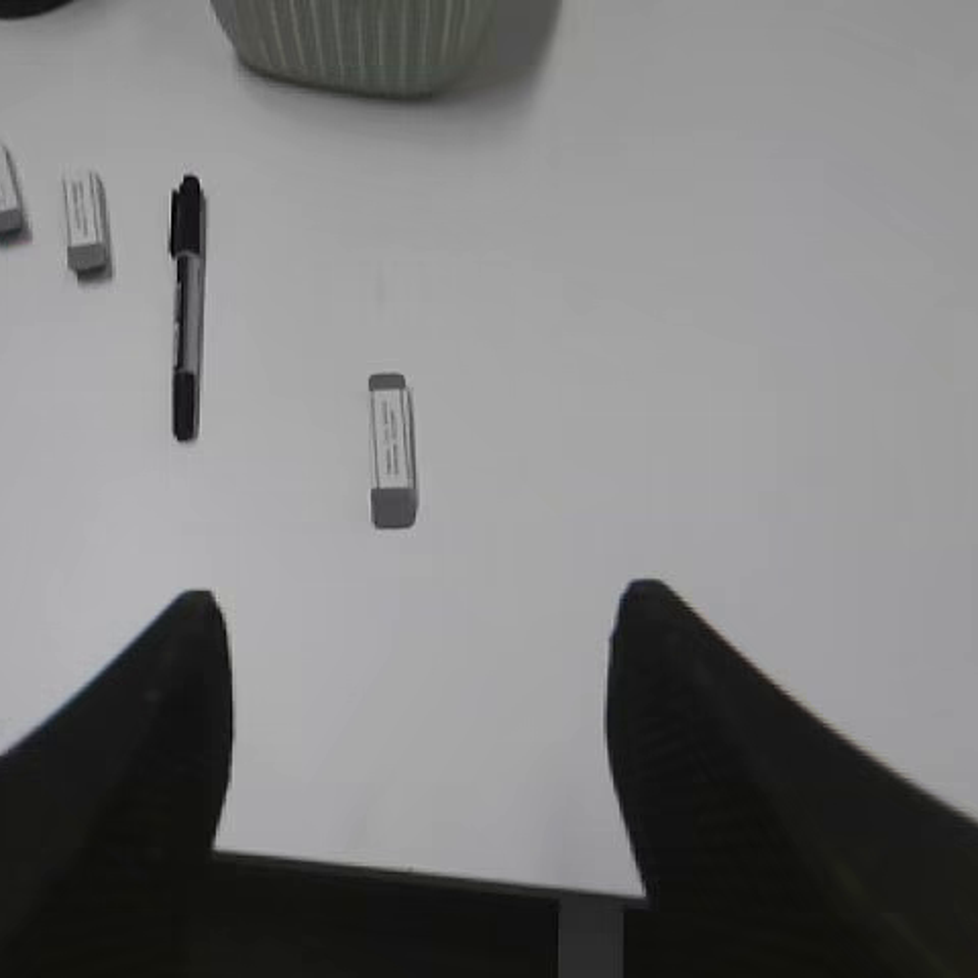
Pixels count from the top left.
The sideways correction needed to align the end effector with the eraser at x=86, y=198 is 0.15 m left.
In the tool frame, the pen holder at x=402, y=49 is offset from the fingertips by 0.00 m left, 0.05 m up and 0.41 m forward.
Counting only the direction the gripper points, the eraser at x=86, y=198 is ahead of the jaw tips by 0.36 m.
